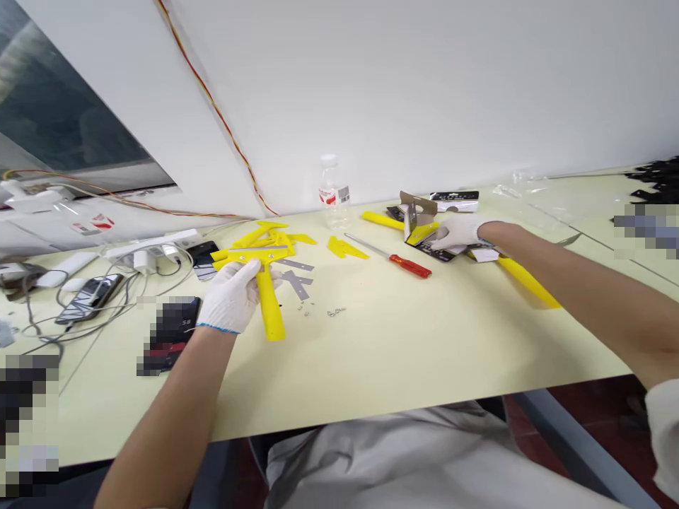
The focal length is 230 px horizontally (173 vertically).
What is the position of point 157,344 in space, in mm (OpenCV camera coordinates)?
(-332, 217, 391)

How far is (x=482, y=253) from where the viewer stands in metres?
0.470

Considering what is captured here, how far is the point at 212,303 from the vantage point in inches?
11.41

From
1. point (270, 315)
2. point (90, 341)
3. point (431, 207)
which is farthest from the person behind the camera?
point (431, 207)

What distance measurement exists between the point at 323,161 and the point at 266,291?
0.344 m

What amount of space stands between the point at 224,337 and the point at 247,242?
30.6cm

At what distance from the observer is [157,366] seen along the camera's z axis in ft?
1.091

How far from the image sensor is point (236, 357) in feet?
1.126

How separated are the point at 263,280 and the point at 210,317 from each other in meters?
0.098

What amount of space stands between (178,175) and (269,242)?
299 millimetres

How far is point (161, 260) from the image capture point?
1.759 ft

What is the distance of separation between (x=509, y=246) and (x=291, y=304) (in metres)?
0.381

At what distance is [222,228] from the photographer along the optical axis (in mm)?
618

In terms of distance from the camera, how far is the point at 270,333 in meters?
0.322

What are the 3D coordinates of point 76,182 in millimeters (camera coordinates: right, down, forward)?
(-711, -258, 571)

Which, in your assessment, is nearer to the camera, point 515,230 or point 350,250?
point 515,230

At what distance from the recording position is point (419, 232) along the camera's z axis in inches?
21.22

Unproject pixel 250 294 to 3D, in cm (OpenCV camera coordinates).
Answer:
(-14.3, 8.6, 35.3)

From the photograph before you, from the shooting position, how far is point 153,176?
601 millimetres

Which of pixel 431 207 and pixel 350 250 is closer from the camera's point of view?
pixel 350 250

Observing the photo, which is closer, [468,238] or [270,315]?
[270,315]

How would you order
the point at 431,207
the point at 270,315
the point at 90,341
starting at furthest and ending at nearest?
the point at 431,207 → the point at 90,341 → the point at 270,315

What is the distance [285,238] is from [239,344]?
32.4 centimetres
